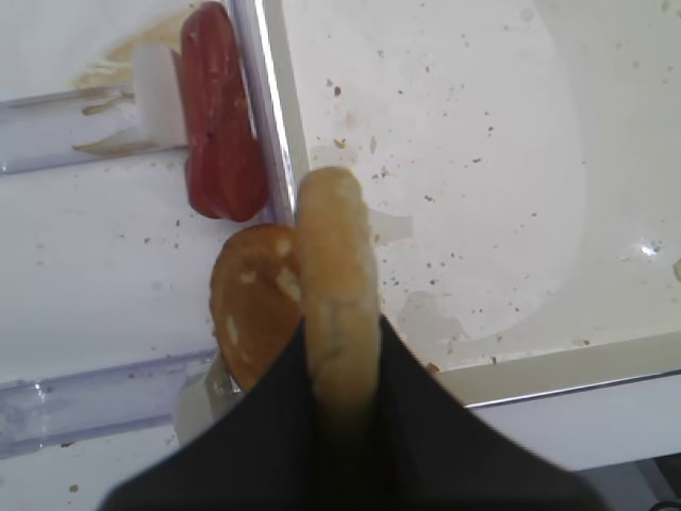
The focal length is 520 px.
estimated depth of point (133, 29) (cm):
25
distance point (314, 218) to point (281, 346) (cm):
14
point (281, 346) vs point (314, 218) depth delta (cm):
12
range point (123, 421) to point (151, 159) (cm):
14
